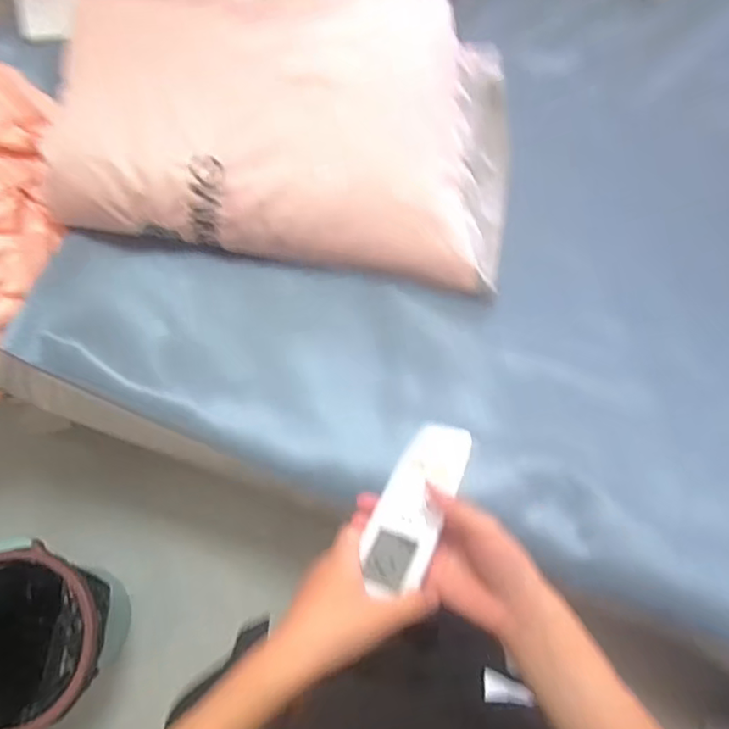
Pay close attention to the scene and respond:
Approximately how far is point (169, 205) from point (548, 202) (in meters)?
0.590

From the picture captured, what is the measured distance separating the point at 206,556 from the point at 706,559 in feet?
2.870

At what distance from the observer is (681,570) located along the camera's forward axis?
2.665 feet

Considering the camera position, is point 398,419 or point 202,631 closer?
point 398,419

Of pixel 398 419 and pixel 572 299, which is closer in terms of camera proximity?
pixel 398 419

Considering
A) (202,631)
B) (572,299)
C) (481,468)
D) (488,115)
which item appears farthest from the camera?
(202,631)

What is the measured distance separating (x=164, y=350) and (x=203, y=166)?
0.265 m

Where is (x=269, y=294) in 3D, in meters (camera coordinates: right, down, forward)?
(-0.141, -0.103, 0.852)

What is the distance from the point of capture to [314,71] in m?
0.866

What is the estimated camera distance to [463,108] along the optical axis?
957 millimetres

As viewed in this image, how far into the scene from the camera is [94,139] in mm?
785

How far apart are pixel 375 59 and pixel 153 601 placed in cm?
109.4

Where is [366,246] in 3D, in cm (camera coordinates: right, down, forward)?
(0.2, -17.2, 85.0)

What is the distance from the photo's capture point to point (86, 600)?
3.022ft

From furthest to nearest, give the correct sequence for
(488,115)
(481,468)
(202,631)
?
(202,631), (488,115), (481,468)

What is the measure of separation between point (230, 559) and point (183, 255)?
0.628 m

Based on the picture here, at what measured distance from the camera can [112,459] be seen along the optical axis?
4.114 feet

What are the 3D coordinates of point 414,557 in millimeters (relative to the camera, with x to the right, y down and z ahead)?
(36, 141, 430)

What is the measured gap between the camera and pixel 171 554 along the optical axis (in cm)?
119.6

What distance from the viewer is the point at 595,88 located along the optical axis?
3.538 feet

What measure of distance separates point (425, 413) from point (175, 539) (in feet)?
2.367

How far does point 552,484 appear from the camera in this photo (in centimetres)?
80.3
